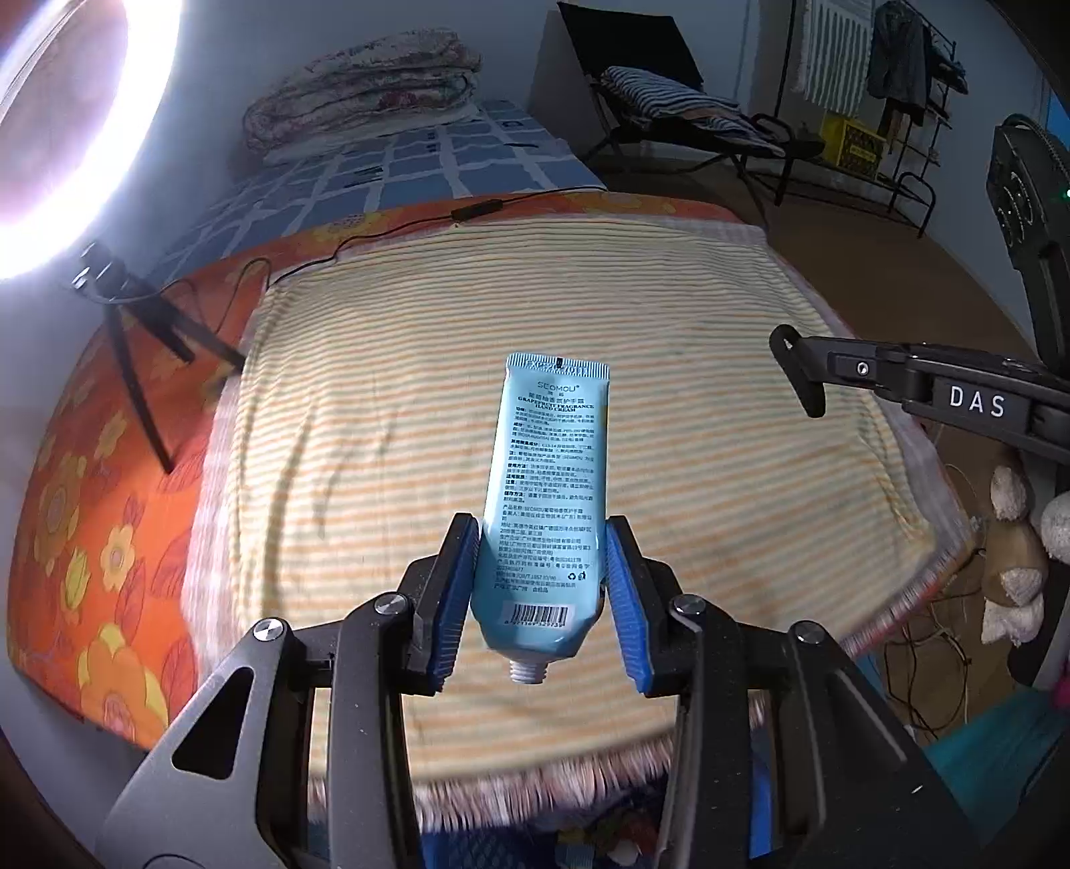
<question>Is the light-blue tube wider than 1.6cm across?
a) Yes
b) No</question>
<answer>a</answer>
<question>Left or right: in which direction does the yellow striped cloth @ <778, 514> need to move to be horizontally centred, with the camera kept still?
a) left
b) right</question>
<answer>a</answer>
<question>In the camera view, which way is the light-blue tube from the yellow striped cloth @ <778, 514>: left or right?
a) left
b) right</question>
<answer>a</answer>
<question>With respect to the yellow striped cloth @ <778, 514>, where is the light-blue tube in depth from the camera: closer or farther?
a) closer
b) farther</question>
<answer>a</answer>
